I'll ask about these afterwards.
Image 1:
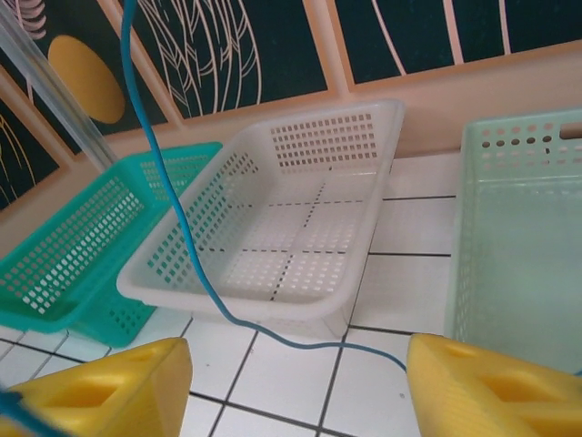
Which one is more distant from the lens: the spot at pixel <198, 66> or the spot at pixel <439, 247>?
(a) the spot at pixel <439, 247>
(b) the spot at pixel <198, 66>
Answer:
(b) the spot at pixel <198, 66>
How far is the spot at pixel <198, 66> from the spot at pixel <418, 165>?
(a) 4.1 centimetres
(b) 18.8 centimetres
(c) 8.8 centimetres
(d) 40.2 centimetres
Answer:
(d) 40.2 centimetres
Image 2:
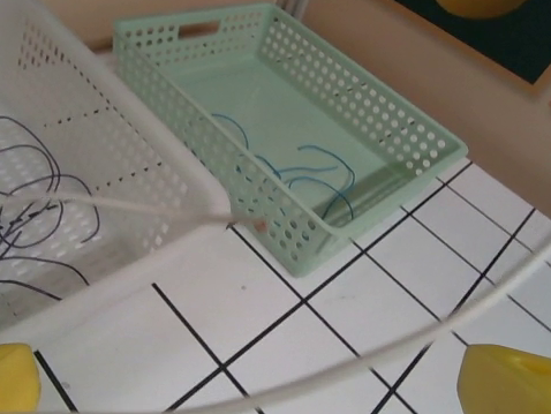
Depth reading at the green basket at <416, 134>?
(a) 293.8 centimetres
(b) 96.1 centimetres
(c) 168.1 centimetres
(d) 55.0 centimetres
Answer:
(d) 55.0 centimetres
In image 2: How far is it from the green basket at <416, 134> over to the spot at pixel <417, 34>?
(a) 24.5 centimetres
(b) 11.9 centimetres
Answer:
(a) 24.5 centimetres
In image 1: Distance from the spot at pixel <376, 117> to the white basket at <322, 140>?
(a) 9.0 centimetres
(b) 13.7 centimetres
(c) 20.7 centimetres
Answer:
(a) 9.0 centimetres
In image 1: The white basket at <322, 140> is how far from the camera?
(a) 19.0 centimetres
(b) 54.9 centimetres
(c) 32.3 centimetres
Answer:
(b) 54.9 centimetres
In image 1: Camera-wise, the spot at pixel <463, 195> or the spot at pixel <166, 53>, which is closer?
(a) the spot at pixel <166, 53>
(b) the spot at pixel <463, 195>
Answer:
(b) the spot at pixel <463, 195>
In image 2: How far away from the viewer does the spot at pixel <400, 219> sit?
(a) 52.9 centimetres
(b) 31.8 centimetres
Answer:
(a) 52.9 centimetres
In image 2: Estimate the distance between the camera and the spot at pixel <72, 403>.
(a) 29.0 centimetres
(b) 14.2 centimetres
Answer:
(a) 29.0 centimetres
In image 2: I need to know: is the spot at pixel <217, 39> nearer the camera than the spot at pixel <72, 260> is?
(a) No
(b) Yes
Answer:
(a) No
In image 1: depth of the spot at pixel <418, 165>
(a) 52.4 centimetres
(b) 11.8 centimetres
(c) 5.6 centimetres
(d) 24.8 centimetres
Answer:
(a) 52.4 centimetres
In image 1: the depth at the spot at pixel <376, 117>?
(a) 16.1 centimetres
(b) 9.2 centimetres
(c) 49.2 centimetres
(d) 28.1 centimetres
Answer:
(c) 49.2 centimetres
